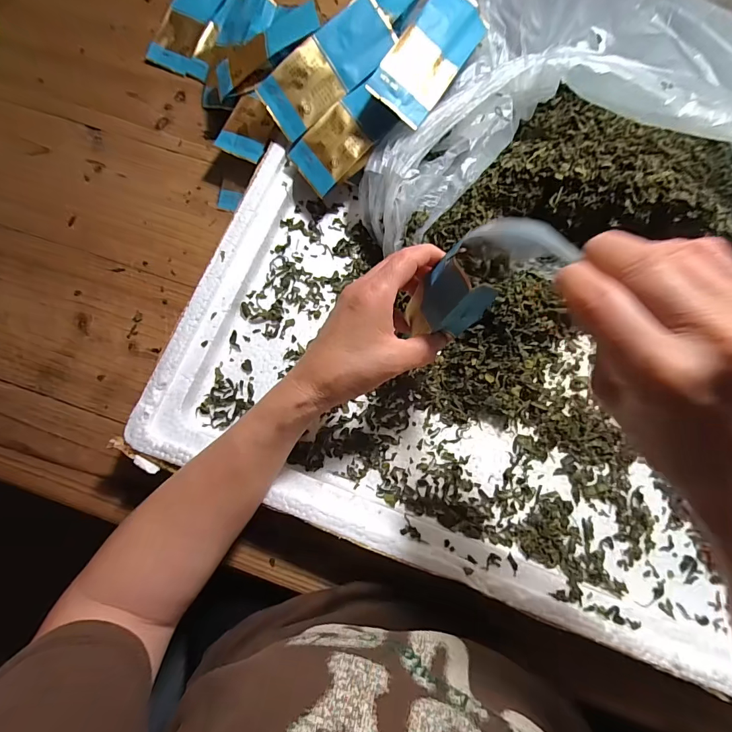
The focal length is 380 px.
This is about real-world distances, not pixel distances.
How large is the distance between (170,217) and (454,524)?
1.398 feet

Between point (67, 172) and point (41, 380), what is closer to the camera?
point (41, 380)

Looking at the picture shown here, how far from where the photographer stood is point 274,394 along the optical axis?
0.269m

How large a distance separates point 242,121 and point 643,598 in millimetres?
576

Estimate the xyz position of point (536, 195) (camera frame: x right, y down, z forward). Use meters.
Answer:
(0.155, -0.156, 0.355)

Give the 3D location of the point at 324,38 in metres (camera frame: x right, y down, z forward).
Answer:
(-0.038, -0.292, 0.341)

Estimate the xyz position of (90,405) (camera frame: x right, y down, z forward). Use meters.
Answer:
(-0.269, 0.039, 0.359)

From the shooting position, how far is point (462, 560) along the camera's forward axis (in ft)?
0.976

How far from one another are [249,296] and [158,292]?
0.105m

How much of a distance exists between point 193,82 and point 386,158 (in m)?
0.309

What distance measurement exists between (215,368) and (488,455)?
26.3 cm

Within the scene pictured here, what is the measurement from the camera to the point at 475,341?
0.349 m

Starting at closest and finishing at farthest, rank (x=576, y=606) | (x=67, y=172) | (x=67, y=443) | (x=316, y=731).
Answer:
(x=316, y=731) < (x=576, y=606) < (x=67, y=443) < (x=67, y=172)

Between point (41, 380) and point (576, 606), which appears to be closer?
point (576, 606)

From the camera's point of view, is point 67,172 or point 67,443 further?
point 67,172

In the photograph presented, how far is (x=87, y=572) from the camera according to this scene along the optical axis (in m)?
0.246

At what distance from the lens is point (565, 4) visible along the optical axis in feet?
1.228

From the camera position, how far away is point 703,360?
13.9 cm

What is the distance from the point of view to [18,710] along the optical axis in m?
0.173

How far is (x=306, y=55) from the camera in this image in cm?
34.6

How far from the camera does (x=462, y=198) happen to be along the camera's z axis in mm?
346

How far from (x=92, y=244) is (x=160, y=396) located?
217 mm

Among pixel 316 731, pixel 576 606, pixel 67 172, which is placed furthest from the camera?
pixel 67 172
